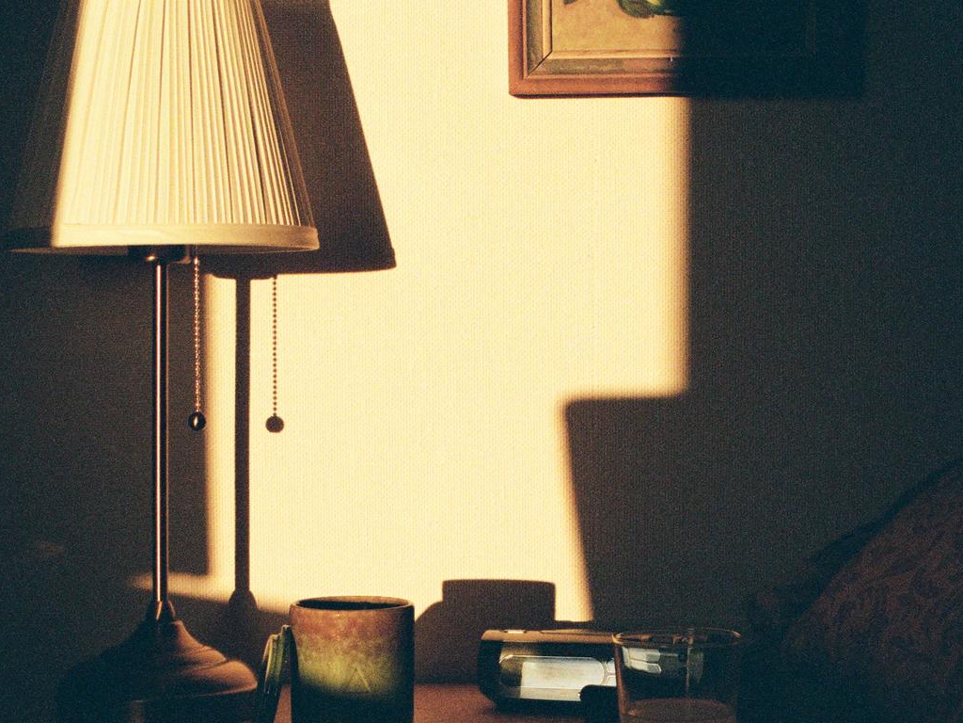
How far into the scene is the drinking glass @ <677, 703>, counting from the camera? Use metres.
Approximately 1.204 m.
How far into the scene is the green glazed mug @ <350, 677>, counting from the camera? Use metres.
Approximately 1.255 m.
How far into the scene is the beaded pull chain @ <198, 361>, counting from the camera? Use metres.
Approximately 1.573 m.
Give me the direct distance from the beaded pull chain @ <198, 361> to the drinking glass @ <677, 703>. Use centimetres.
Approximately 56.0 cm.
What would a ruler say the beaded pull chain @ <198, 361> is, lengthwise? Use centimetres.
Approximately 13.6 cm.
